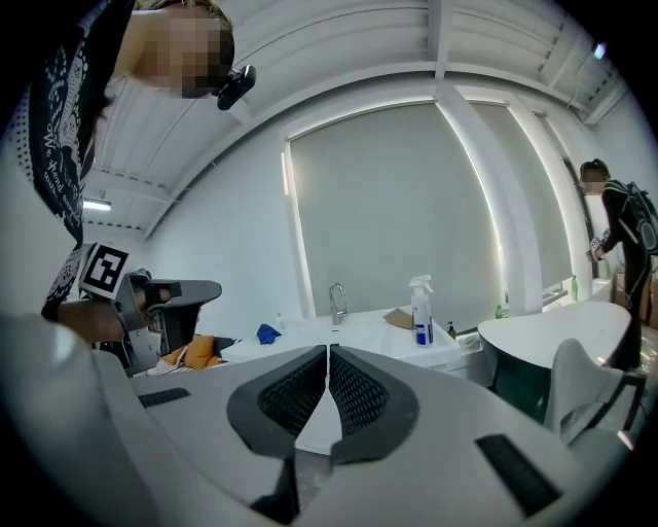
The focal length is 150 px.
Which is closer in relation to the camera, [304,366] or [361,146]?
[304,366]

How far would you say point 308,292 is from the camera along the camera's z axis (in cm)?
119.5

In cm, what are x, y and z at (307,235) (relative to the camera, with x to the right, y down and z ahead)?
(-18.0, -27.7, 122.3)

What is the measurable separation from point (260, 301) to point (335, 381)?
3.955ft

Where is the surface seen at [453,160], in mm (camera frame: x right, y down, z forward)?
(983, -869, 875)

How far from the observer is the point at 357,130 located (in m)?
1.092

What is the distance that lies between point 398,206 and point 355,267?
0.548m

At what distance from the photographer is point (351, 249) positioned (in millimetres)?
1118

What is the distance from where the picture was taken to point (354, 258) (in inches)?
43.79

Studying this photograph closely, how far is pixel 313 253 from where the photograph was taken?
1208 millimetres

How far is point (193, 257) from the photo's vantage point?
58.34 inches

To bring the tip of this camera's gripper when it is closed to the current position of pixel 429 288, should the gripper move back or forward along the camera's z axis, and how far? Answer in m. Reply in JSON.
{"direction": "forward", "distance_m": 0.330}

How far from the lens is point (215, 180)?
1.410 m

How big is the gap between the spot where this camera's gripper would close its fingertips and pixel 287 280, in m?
1.017

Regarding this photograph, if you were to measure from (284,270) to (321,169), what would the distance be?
913 mm

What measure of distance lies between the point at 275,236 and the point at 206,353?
1318 millimetres

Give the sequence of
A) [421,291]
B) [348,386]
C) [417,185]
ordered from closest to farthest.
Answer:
[348,386], [421,291], [417,185]

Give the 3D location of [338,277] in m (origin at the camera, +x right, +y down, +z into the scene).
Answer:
(0.064, 0.060, 1.143)

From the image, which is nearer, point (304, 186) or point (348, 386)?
point (348, 386)

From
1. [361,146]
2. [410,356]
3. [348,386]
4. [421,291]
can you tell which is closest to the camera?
[348,386]

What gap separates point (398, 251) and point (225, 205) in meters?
1.645

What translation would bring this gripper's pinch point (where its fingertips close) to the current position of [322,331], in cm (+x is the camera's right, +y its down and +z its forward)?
(-4.0, 32.0, 77.6)

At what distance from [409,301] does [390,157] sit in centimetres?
110.8

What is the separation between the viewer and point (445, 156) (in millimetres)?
893

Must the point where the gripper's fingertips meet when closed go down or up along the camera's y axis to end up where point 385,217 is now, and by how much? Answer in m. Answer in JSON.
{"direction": "up", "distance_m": 0.426}

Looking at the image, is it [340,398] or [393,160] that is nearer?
[340,398]

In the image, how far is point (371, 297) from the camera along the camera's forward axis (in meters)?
1.073
